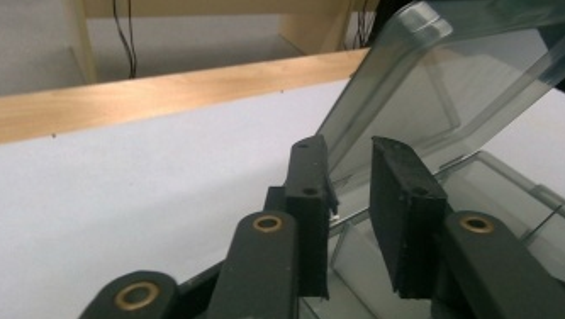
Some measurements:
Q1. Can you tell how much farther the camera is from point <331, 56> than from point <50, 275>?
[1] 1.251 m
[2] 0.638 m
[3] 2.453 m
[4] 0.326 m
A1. 4

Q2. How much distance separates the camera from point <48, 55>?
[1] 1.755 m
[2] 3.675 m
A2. 1

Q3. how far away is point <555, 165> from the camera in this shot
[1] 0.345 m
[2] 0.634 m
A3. 1

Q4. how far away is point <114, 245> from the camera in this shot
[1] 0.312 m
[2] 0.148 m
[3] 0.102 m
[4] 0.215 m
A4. 4

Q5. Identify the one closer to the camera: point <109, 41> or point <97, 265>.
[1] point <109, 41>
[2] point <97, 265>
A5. 2

